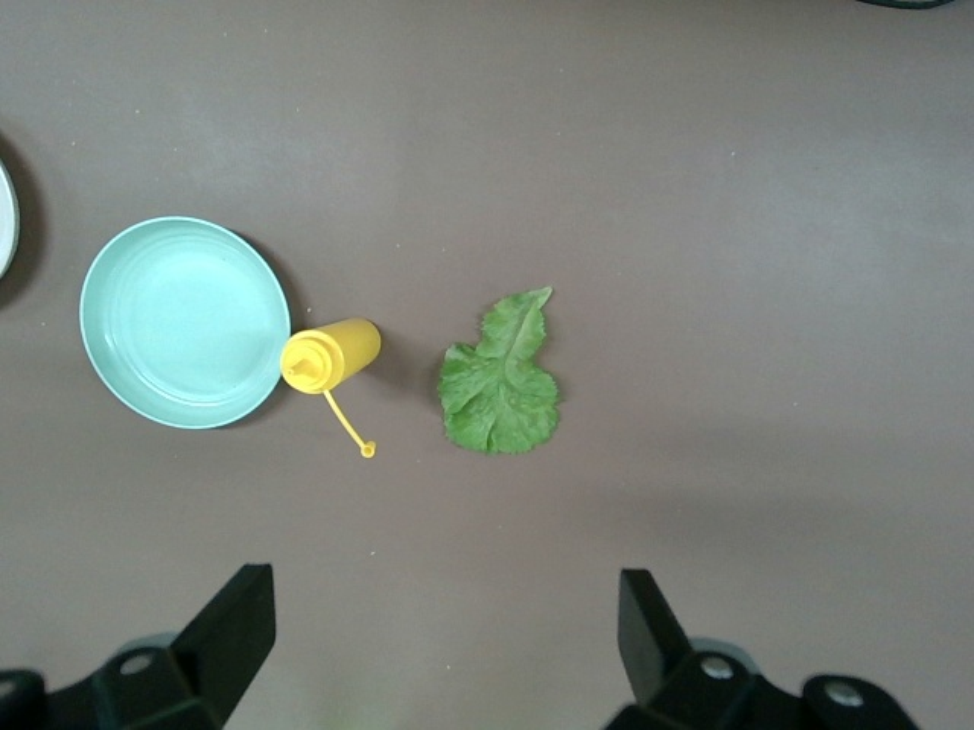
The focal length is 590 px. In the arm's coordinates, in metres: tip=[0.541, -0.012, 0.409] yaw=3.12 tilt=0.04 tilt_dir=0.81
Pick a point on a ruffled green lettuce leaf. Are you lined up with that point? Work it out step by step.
Ruffled green lettuce leaf: pixel (501, 379)
Going straight down, the gripper lands at: (487, 368)
Gap right in the image ~ 0.012 m
Gap up in the image ~ -0.012 m
Image right, in the arm's axes = (cos(yaw), sin(yaw)) = (cos(3.12), sin(3.12)) = (-1.000, 0.022)
Image up, in the arm's axes = (-sin(yaw), cos(yaw)) = (-0.022, -1.000)
Move = gap right * image right + gap up * image up = 0.012 * (-1.000, 0.022) + (-0.012) * (-0.022, -1.000) = (-0.012, 0.012) m
New position = tip + move = (0.541, -0.012) + (-0.012, 0.012) = (0.529, 0.000) m
Length of the move = sqrt((-0.012)**2 + 0.012**2) = 0.017 m
Lined up (within 0.02 m)? 0.017 < 0.02, so yes
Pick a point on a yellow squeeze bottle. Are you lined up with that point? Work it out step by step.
Yellow squeeze bottle: pixel (334, 356)
Going straight down, the gripper lands at: (487, 368)
Gap right in the image ~ -0.108 m
Gap up in the image ~ 0.029 m
Image right, in the arm's axes = (cos(yaw), sin(yaw)) = (cos(3.12), sin(3.12)) = (-1.000, 0.022)
Image up, in the arm's axes = (-sin(yaw), cos(yaw)) = (-0.022, -1.000)
Move = gap right * image right + gap up * image up = -0.108 * (-1.000, 0.022) + 0.029 * (-0.022, -1.000) = (0.107, -0.031) m
New position = tip + move = (0.541, -0.012) + (0.107, -0.031) = (0.648, -0.043) m
Length of the move = sqrt(0.107**2 + (-0.031)**2) = 0.111 m
Lined up (within 0.02 m)? 0.111 >= 0.02, so no
